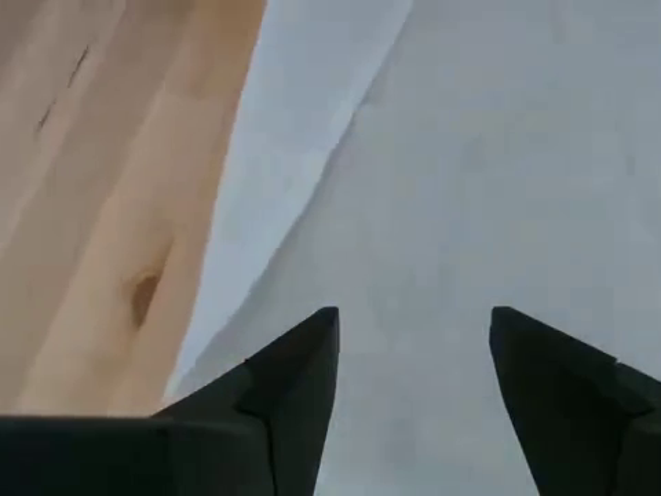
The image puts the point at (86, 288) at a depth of 9 inches.
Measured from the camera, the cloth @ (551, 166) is 8 inches away.
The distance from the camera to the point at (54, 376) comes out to 9 inches.
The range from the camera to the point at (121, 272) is 9 inches.
